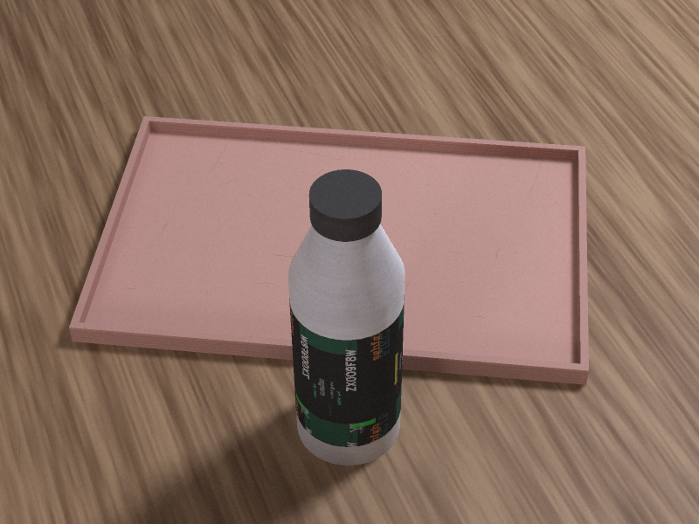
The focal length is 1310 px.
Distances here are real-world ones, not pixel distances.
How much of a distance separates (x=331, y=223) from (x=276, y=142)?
0.889 ft

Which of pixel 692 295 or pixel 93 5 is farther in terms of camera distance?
pixel 93 5

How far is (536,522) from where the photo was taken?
1.989ft

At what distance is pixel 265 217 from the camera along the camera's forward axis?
0.747m

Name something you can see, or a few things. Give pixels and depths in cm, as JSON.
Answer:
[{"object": "tray", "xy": [249, 216], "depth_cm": 74.8}]

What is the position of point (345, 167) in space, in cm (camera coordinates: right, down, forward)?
(-0.2, -5.6, 77.6)

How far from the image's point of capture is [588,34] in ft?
2.862

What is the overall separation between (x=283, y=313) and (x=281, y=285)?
21mm

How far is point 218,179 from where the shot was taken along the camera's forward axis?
0.770 metres

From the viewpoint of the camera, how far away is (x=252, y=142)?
0.793 metres

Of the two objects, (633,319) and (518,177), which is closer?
(633,319)

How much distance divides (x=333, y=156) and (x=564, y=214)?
14.2 cm

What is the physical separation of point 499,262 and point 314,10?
267mm

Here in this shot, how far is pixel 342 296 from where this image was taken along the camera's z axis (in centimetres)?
54.9

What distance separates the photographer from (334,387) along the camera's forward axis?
588 millimetres

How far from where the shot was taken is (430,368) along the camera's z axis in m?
0.668

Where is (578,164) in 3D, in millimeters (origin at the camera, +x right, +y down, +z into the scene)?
(134, -57, 764)
